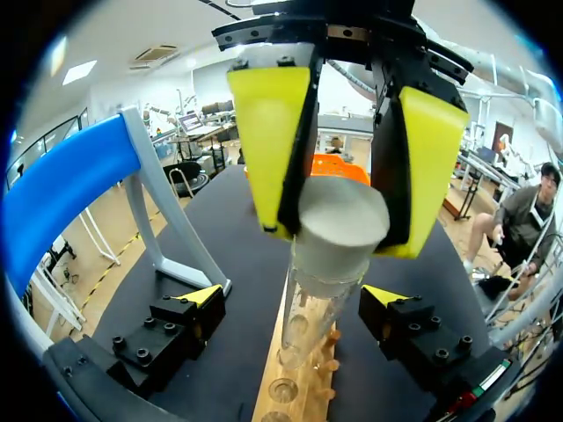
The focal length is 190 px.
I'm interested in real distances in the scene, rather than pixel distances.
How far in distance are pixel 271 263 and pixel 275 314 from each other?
0.094 metres

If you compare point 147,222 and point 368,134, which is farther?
point 368,134

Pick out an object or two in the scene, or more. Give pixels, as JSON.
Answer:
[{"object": "clear test tube", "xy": [312, 302]}]

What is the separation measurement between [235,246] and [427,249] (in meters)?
0.396

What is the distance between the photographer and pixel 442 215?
1.693 metres

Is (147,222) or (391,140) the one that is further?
(147,222)

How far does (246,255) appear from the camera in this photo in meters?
0.319

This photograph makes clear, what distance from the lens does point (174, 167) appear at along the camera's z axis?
98.1cm

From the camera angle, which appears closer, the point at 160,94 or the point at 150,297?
the point at 150,297

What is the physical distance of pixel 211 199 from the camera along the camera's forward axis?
476 mm

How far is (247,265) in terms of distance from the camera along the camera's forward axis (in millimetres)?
300

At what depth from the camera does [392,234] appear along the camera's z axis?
72mm

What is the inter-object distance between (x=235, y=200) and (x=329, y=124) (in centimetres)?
157.6

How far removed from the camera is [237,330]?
0.210 m

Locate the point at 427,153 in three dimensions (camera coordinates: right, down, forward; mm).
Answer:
(65, -31, 67)

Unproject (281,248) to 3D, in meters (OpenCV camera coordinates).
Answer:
(-0.016, 0.051, 0.333)

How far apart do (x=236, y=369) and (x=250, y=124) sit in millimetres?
245

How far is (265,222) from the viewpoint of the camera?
0.074m
